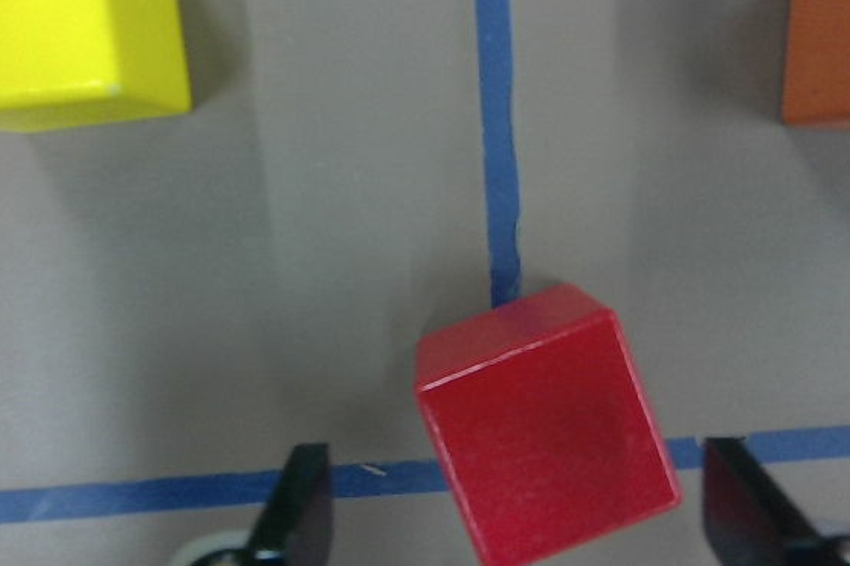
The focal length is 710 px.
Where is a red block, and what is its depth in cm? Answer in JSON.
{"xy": [553, 453], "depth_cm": 16.0}
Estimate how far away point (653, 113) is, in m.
0.206
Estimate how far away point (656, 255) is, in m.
0.208
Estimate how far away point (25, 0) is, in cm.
15.0
